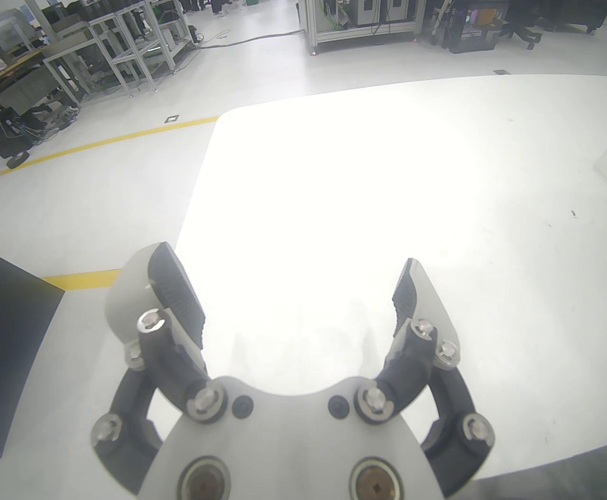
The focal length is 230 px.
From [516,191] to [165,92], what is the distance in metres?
3.80

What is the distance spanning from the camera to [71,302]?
1.23m

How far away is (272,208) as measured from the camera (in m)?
0.32

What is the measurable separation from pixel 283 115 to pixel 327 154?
0.17 metres

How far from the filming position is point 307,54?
8.933 feet

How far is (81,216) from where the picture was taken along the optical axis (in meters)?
1.66

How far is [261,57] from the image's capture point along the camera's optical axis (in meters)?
2.95

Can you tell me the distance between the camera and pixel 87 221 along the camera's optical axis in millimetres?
1614

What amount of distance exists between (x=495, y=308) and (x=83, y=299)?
1.76 m

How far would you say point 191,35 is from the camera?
3.84 metres

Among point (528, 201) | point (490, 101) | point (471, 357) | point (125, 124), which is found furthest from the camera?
point (125, 124)

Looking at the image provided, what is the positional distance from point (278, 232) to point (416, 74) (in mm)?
2691

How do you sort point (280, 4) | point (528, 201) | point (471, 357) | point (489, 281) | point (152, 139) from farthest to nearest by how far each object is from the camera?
point (280, 4)
point (152, 139)
point (528, 201)
point (489, 281)
point (471, 357)

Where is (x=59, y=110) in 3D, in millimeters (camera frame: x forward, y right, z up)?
(3269, -3773, 2249)

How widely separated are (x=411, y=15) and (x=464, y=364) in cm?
377.4

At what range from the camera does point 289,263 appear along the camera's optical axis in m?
0.26

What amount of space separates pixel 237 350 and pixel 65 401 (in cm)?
137.2

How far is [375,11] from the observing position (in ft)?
7.51

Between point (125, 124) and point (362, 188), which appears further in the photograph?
point (125, 124)

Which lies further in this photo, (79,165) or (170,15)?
(170,15)

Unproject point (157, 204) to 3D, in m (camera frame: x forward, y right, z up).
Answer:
(1.576, -0.971, 0.321)

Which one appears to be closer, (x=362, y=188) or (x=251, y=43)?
(x=362, y=188)

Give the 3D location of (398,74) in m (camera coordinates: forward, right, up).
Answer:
(2.093, 0.994, 1.695)
